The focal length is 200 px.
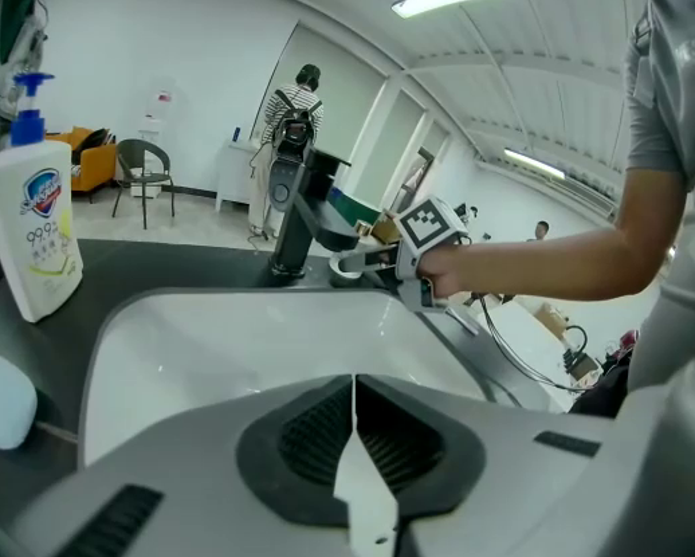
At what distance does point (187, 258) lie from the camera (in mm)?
235

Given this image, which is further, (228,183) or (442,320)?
(228,183)

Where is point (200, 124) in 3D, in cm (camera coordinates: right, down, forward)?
(-169.2, -176.3, 168.7)

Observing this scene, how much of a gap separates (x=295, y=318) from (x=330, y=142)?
3175 millimetres

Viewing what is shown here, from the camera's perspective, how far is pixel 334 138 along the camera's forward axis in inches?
104.41

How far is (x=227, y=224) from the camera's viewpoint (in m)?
1.87

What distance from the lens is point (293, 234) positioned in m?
0.27

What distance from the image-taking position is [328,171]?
0.22 metres

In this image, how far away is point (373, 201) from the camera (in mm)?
3656

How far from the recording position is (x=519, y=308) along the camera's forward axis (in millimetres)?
1613

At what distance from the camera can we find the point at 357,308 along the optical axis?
0.33m

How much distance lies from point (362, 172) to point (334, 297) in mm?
3407

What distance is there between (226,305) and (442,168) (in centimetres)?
476.6

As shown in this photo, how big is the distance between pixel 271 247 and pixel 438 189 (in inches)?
153.96

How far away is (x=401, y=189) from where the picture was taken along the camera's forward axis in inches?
157.04

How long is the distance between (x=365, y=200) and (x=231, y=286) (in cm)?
365.4

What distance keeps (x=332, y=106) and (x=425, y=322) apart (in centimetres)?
319.9

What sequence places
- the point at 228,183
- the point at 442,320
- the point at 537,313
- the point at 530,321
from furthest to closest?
the point at 537,313 → the point at 228,183 → the point at 530,321 → the point at 442,320

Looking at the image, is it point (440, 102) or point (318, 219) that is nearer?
point (318, 219)

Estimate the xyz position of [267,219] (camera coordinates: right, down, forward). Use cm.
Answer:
(-81.1, -59.9, 193.6)

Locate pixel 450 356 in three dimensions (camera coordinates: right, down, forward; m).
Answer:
(0.169, 0.129, 0.299)

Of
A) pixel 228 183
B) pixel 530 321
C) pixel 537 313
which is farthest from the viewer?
pixel 537 313
